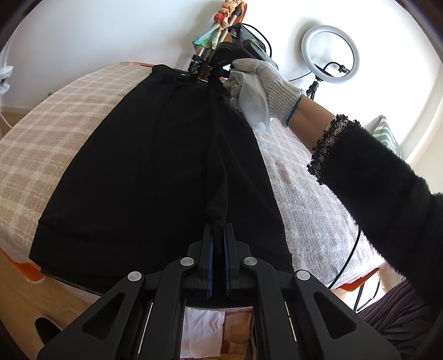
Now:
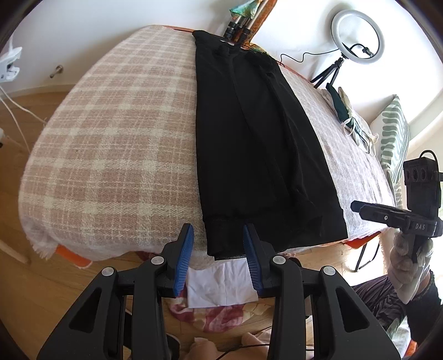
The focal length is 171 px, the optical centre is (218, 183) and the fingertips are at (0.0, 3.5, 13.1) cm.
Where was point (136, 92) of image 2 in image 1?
[64, 116]
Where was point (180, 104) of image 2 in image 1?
[89, 126]
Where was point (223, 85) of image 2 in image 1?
[142, 108]
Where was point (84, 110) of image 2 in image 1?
[25, 129]
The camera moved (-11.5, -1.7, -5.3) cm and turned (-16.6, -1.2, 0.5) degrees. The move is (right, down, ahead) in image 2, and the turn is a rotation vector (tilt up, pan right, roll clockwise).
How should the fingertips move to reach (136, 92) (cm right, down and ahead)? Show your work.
In image 1: (64, 116)
Lens distortion: too large to triangulate
Depth ≈ 17.7 cm
Right of the camera ≈ -10.4 cm
Down from the camera ≈ -11.7 cm
From the fingertips = (right, down, depth) - fingertips = (-10.4, -11.7, 17.7) - (0.0, 3.5, 13.1) = (-10.4, -15.2, 4.6) cm
If I closed now, would that point be between the fingertips? no
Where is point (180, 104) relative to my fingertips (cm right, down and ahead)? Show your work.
In image 1: (89, 126)
Lens distortion: too large to triangulate
Depth ≈ 19.0 cm
Right of the camera ≈ -4.7 cm
Down from the camera ≈ -9.7 cm
From the fingertips = (right, down, depth) - fingertips = (-4.7, -9.7, 19.0) - (0.0, 3.5, 13.1) = (-4.7, -13.2, 5.9) cm
If I closed now, would that point be between the fingertips? no
